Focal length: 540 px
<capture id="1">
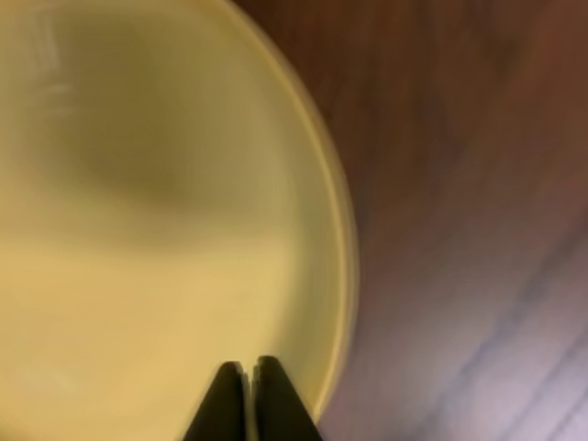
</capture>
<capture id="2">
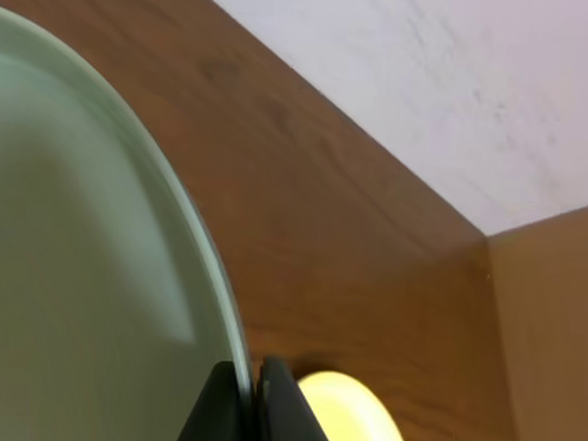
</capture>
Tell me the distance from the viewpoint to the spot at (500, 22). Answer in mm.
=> approx. 553 millimeters
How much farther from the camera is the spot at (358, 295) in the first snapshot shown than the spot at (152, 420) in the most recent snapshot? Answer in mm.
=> 84 millimeters
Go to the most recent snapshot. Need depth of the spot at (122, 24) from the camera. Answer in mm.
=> approx. 430 millimeters
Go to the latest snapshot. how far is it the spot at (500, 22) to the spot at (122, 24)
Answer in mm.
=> approx. 368 millimeters
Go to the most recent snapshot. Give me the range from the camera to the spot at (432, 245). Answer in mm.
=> approx. 718 millimeters
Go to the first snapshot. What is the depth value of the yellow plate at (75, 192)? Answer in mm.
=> approx. 185 millimeters
